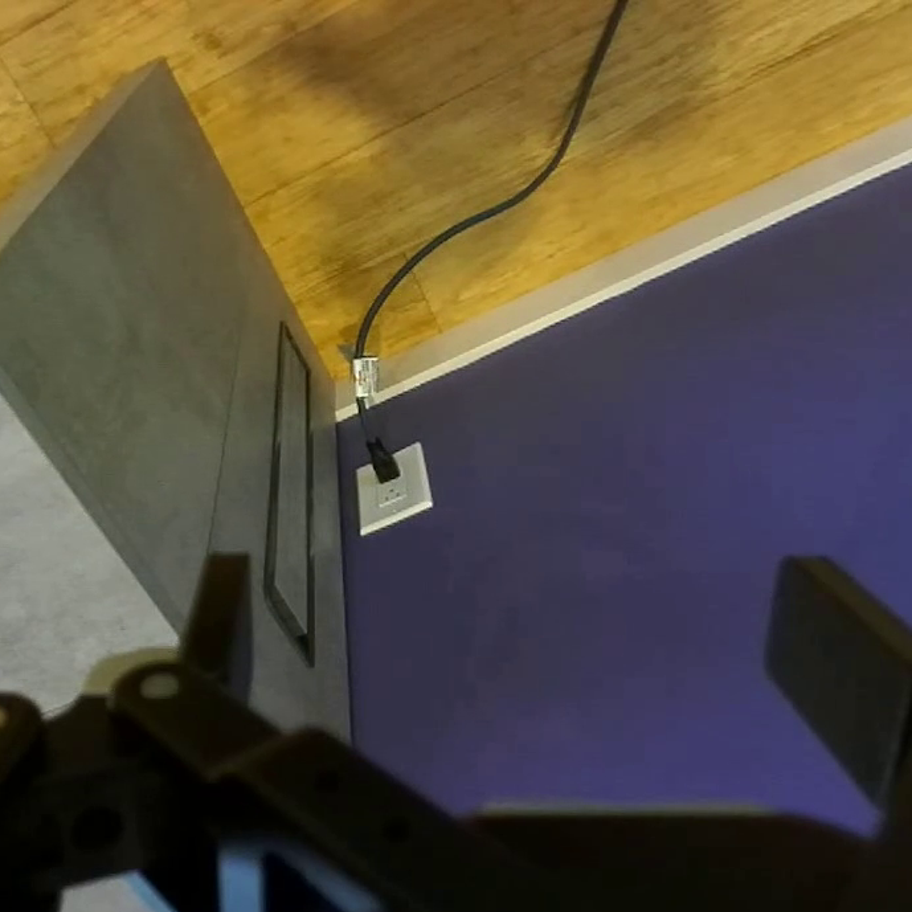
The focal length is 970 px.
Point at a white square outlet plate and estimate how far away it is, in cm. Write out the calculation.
Position in the image: (388, 501)
Edges: (358, 502), (427, 473)
Size in the image = √((427 - 358)² + (502 - 473)²) = 75 px
True size ≈ 7.6 cm
Distance = focal length × true size / size in the image = 970 × 7.6 / 75 = 98.3 cm
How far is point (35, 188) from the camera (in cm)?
64.0
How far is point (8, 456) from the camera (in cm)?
45.0
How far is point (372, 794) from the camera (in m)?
0.089
